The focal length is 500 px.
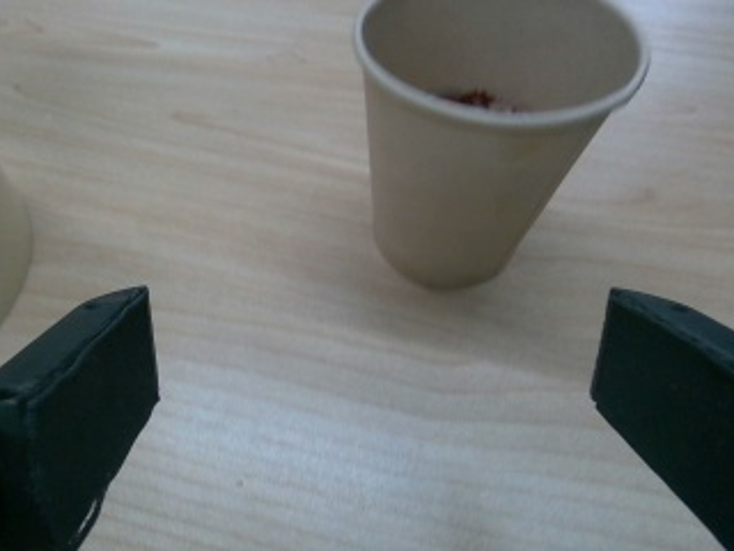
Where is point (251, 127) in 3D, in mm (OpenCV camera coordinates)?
(-54, -69, 229)

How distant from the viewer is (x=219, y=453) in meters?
0.148

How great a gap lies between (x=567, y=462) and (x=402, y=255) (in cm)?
8.2

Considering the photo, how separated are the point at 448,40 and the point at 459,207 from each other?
0.204 ft

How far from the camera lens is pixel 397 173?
0.470ft

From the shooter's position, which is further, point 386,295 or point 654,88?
point 654,88

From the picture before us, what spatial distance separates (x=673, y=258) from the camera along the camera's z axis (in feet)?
0.645

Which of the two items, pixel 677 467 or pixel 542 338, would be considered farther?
pixel 542 338

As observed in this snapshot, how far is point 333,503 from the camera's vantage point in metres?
0.142

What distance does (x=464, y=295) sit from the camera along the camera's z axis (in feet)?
0.600

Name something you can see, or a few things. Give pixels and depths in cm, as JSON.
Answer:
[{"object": "cup", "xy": [494, 148], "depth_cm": 11.9}]

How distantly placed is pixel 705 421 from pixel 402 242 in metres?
0.110

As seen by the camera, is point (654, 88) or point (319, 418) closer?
point (319, 418)

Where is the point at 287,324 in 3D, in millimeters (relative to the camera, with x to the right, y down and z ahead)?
(-28, 17, 173)

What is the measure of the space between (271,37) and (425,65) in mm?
138

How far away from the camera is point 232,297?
0.583 ft

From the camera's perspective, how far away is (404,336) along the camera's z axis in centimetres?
17.3

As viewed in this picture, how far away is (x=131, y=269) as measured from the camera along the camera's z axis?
7.18 inches
